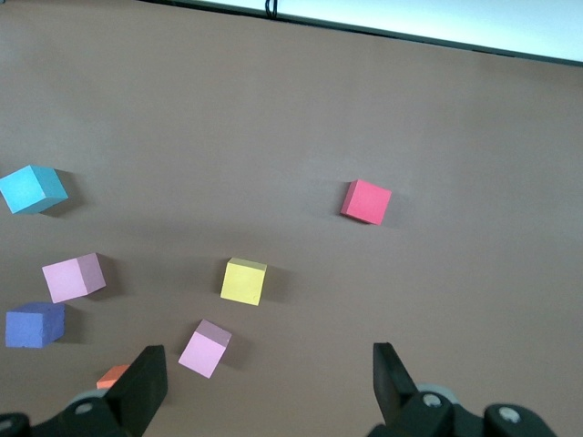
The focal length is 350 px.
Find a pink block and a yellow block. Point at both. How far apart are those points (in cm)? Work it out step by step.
Pink block: at (203, 352), depth ~ 57.5 cm
Yellow block: at (243, 275), depth ~ 57.2 cm
Gap across the image ~ 14.4 cm
Depth gap = 57.5 - 57.2 = 0.3 cm
Total distance = sqrt(gap across the image**2 + depth gap**2) = sqrt(14.4**2 + 0.3**2) = 14.4 cm
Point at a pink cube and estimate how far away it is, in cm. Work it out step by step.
Location: (367, 199)
Edges: (360, 219), (372, 184)
Size in the image = sqrt((372 - 360)**2 + (219 - 184)**2) = 37 px
Real size ~ 6.0 cm
Distance from the camera = focal length * real size / size in the image = 350 * 6.0 / 37 = 56.8 cm
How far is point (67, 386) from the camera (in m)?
0.638
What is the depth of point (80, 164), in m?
0.620
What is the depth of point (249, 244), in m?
0.631
